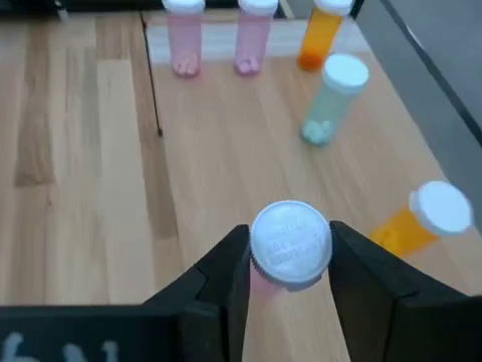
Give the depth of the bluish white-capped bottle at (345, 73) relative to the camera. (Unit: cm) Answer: 18.6 cm.
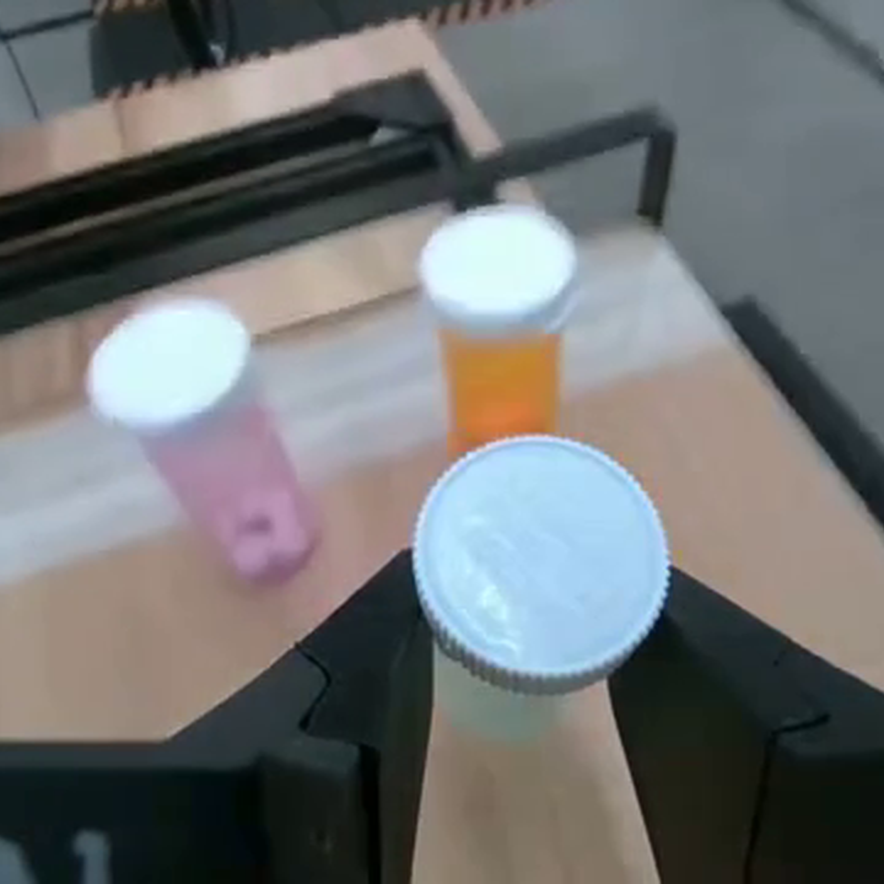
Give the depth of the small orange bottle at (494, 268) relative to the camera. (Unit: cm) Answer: 13.1 cm.
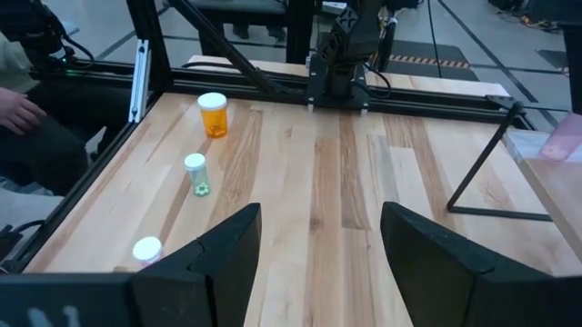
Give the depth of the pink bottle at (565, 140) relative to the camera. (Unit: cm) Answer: 26.6 cm.
